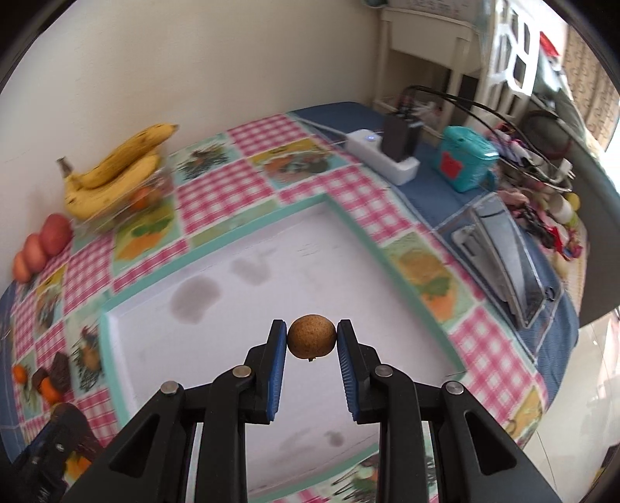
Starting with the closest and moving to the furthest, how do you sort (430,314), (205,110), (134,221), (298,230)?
(430,314), (298,230), (134,221), (205,110)

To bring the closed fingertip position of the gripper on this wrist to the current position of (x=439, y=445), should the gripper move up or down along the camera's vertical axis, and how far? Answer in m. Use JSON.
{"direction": "down", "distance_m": 0.020}

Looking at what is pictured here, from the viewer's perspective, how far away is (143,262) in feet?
0.792

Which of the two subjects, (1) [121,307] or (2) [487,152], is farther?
(2) [487,152]

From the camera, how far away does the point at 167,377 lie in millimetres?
180

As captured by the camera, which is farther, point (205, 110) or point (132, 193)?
point (205, 110)

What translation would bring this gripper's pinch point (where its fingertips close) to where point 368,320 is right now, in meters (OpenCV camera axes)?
(0.053, 0.014, 0.081)

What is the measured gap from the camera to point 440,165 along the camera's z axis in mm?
319

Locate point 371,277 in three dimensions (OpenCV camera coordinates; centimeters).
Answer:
(6.2, 1.2, 23.3)

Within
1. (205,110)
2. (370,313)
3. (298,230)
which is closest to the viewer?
(370,313)

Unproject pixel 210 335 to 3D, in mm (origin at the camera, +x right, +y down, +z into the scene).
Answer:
(-93, 65, 204)

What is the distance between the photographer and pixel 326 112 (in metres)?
0.439

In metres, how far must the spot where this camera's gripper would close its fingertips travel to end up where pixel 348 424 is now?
0.107

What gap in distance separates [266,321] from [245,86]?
43.6cm

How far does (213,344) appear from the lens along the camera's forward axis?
19.9 centimetres

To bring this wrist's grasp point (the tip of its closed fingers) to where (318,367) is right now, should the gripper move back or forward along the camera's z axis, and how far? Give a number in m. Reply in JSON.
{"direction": "forward", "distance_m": 0.061}

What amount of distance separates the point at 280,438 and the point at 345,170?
0.324 metres

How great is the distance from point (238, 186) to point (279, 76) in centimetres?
29.0

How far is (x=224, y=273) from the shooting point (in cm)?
23.7

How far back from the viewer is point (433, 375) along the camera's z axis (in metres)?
0.181

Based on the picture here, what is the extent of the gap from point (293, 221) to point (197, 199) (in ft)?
0.476

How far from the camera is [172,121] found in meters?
0.331

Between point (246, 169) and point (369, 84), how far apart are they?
434 mm

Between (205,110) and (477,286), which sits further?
(205,110)

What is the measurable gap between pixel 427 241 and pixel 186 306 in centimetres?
27.9

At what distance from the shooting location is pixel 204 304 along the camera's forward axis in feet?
0.719

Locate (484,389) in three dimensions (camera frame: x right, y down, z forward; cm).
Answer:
(17.6, 12.4, 16.6)
